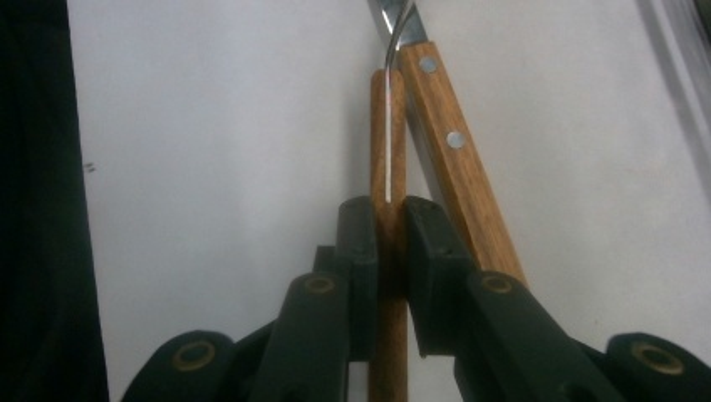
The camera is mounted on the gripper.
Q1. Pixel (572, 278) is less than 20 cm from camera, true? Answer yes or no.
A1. Yes.

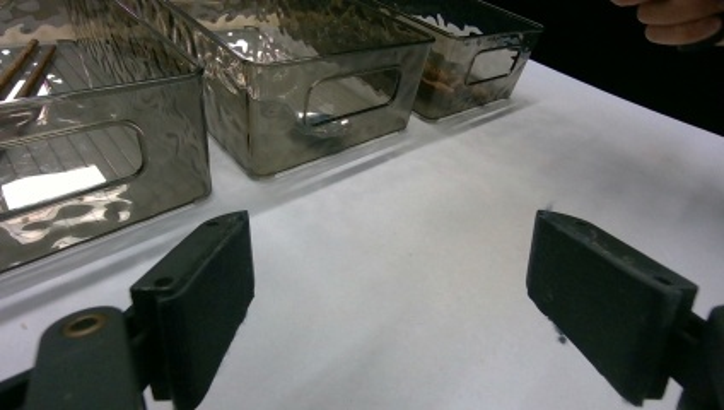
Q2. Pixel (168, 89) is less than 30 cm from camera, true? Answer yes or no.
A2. Yes.

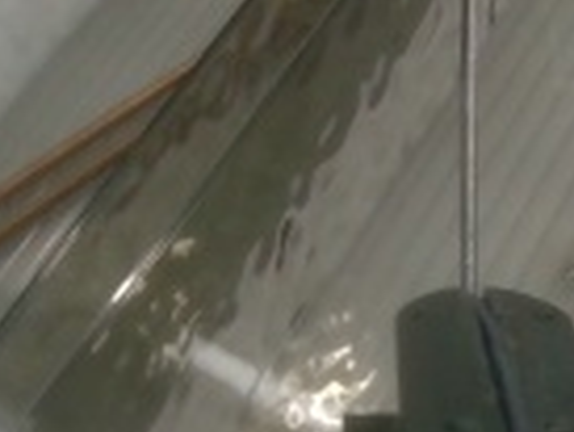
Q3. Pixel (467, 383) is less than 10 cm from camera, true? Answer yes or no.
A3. Yes.

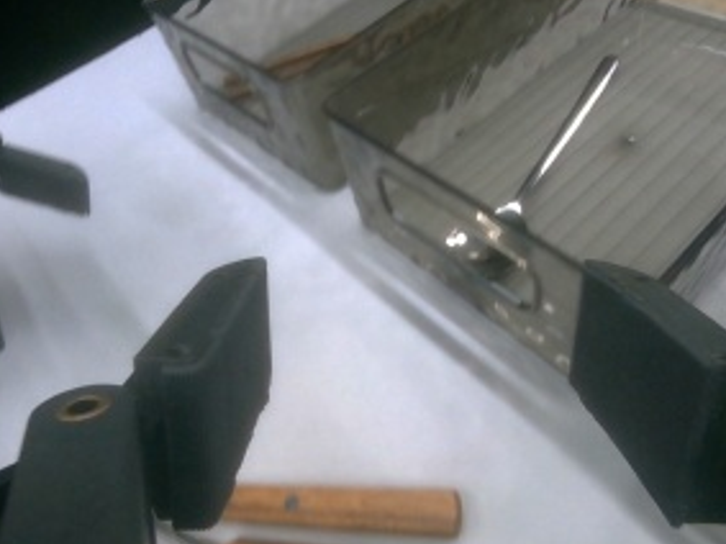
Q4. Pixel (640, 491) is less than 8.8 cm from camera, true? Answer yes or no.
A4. No.

